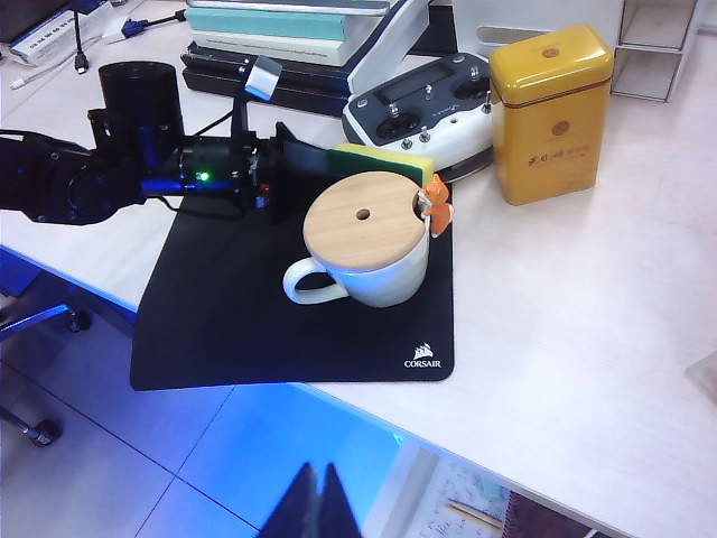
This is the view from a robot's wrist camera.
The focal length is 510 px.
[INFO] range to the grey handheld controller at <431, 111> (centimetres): 51.0
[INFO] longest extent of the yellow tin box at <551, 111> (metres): 0.143
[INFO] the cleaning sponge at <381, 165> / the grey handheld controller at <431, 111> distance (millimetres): 96
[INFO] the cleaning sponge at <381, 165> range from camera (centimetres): 45.9
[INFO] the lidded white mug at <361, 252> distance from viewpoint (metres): 0.391
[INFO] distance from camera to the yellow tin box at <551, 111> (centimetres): 40.5
